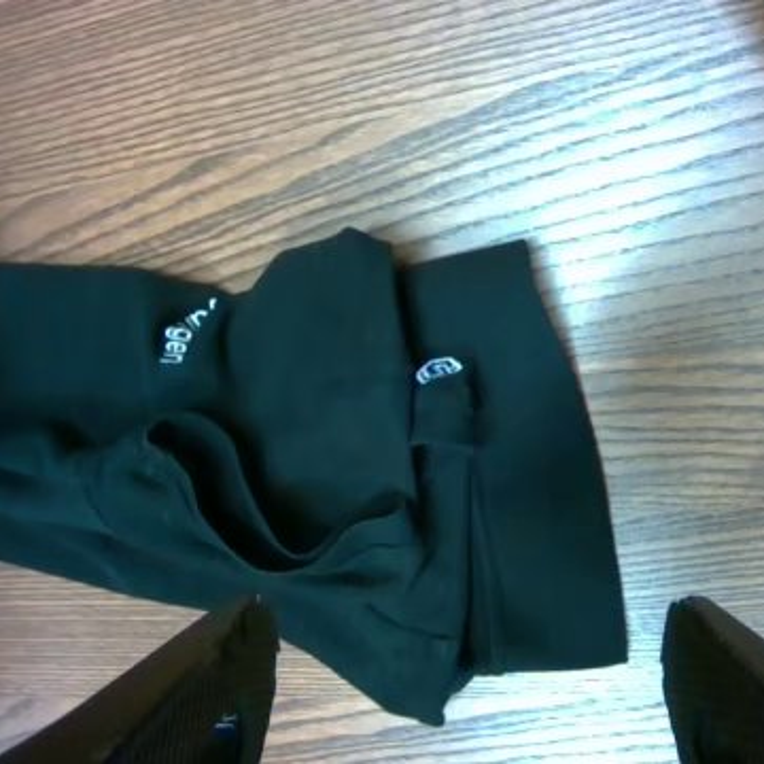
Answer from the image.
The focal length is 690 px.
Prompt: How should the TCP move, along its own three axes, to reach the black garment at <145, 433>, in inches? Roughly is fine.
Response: Left 5 inches, down 3 inches, forward 7 inches.

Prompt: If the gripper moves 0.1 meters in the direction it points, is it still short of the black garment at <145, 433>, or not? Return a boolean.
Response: True

